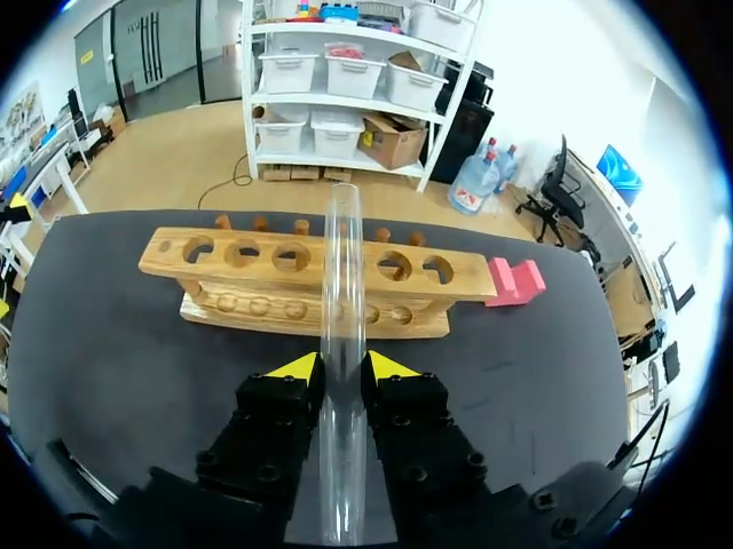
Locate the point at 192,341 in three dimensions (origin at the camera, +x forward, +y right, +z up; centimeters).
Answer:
(16.9, -13.6, -6.5)

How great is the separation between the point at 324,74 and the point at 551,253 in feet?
4.459

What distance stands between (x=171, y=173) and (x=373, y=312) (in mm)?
2005

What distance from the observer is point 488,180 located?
1.278m

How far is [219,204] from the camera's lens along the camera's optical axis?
1290mm

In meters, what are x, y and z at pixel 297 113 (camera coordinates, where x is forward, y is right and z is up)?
(1.249, -0.329, 0.939)

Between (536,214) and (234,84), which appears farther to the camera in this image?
(234,84)

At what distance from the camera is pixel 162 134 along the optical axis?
1.722m

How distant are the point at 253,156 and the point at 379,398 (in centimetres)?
155.1

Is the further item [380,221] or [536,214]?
[536,214]

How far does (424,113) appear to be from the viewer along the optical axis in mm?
1099

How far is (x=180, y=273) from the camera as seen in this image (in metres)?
0.119

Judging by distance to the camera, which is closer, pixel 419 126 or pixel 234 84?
pixel 419 126

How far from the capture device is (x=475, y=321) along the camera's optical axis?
0.226 meters

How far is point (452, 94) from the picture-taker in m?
0.998

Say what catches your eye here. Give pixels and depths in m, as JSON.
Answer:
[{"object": "test tube", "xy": [341, 379], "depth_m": 0.102}, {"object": "wooden rack", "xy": [254, 285], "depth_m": 0.127}]

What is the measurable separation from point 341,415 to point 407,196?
1585 millimetres

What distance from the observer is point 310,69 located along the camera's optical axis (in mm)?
892
